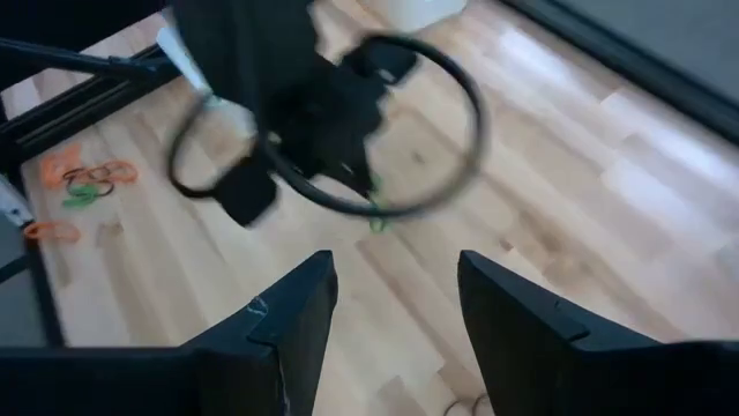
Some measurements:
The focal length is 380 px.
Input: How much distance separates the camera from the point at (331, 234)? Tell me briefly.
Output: Roughly 43.4 cm from the viewpoint.
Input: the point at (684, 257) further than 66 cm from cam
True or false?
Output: false
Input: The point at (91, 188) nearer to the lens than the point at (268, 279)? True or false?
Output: false
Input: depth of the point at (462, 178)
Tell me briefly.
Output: Approximately 44.6 cm.
